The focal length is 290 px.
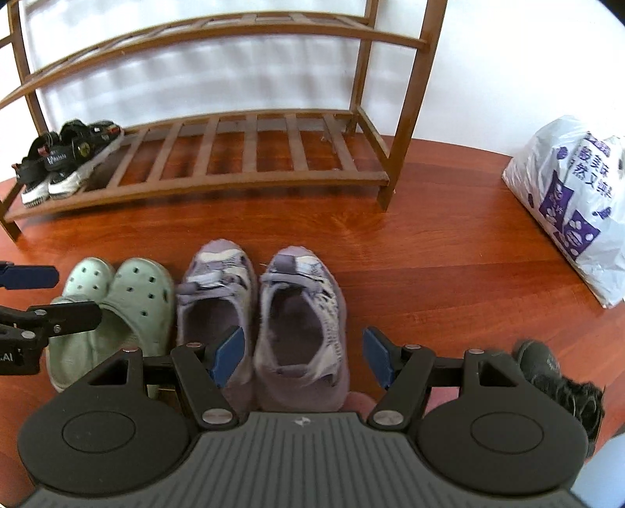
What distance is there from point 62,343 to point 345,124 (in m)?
0.589

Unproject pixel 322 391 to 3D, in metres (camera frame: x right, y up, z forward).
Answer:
(0.014, -0.099, 0.205)

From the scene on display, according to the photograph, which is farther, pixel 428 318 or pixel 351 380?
pixel 428 318

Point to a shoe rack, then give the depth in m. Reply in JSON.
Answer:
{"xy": [250, 172], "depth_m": 0.377}

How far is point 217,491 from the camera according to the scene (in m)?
0.035

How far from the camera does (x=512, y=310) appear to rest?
12.81 inches

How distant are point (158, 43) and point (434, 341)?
0.431 m

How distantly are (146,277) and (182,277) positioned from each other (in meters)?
0.055

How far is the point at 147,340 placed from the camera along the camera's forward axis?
233 mm

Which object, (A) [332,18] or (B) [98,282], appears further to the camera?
(A) [332,18]

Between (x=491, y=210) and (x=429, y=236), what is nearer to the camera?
(x=429, y=236)

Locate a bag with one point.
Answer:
(577,203)

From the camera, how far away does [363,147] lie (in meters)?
0.522

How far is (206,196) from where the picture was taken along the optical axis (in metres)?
0.414

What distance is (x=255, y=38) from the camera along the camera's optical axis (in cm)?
38.5

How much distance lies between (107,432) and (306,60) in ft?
1.816

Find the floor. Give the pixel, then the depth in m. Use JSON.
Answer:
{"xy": [429, 250], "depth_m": 0.378}

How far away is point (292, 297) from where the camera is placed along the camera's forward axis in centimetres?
23.0

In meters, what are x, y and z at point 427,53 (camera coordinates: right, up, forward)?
(0.133, 0.222, 0.232)

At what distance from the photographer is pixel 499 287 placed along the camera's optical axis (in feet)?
1.142
